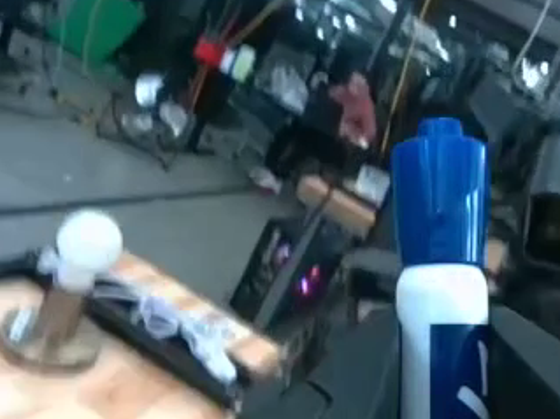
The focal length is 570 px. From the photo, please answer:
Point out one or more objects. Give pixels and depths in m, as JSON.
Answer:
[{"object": "blue cap", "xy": [439, 197], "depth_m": 0.095}]

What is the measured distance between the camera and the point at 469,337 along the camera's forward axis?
0.09m

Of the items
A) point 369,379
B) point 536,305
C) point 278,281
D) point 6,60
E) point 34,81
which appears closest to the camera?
point 369,379

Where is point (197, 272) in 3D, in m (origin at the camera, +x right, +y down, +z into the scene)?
(-0.398, 0.322, 2.988)

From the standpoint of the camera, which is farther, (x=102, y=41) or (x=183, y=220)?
(x=102, y=41)

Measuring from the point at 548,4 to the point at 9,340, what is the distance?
447.7 cm

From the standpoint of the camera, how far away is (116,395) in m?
0.60

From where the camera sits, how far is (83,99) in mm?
4741

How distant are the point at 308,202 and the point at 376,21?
286.3 cm

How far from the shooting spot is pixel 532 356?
0.247 ft

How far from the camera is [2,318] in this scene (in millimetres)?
651

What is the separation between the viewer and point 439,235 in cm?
9.4

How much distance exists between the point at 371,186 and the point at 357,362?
7.171 feet

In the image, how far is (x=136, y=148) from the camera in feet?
14.77

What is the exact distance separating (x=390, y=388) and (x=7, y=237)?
9.100ft

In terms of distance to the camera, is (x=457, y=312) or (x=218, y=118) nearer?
(x=457, y=312)

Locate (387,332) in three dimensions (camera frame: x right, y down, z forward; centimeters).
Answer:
(1.7, 2.0, 9.0)

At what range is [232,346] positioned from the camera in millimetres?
750
